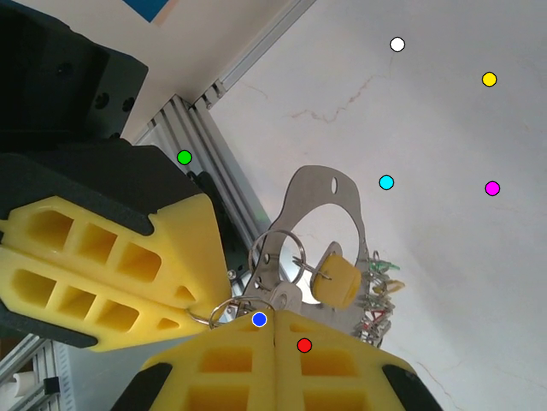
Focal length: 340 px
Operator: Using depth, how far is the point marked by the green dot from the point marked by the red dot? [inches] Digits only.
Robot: 23.1
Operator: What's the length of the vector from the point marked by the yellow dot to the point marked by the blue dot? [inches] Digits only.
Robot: 16.7
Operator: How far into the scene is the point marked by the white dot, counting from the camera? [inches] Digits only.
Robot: 17.7
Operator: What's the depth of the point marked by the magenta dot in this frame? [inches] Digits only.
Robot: 13.8
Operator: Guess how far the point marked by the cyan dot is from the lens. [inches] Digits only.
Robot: 16.2
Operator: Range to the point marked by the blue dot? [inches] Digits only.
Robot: 3.3
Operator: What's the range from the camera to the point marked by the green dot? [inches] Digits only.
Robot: 24.4
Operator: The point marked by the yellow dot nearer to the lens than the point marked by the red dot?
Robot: No.
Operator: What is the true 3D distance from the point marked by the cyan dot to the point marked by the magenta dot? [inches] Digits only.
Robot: 4.3
